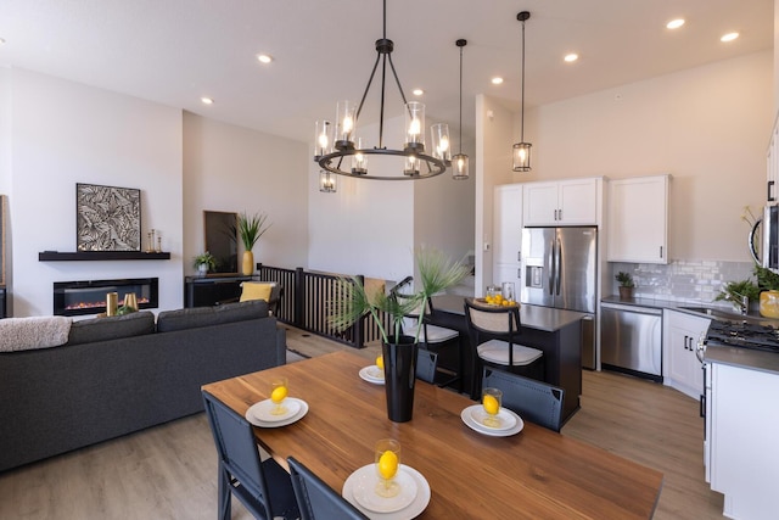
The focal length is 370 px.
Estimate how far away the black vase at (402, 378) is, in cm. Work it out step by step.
Edge pixels: (400, 335), (400, 423)
Real span: about 36.7 cm
Span in the image = 423 - 335 = 88 px
Distance from the camera = focal length * real span / span in the image = 370 * 36.7 / 88 = 154.3 cm
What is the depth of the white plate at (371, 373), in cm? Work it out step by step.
Edge pixels: (358, 374), (384, 374)
Real span: about 14.4 cm
Span in the image = 384 - 358 = 26 px
Distance from the camera = focal length * real span / span in the image = 370 * 14.4 / 26 = 204.9 cm
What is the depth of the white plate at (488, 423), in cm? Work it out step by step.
Edge pixels: (460, 416), (524, 425)
Real span: about 25.7 cm
Span in the image = sqrt((524 - 460)^2 + (425 - 416)^2) = 65 px
Distance from the camera = focal length * real span / span in the image = 370 * 25.7 / 65 = 146.3 cm
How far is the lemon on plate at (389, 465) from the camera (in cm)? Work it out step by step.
Edge pixels: (388, 450), (388, 480)
Real span: about 9.1 cm
Span in the image = 480 - 450 = 30 px
Distance from the camera = focal length * real span / span in the image = 370 * 9.1 / 30 = 112.2 cm
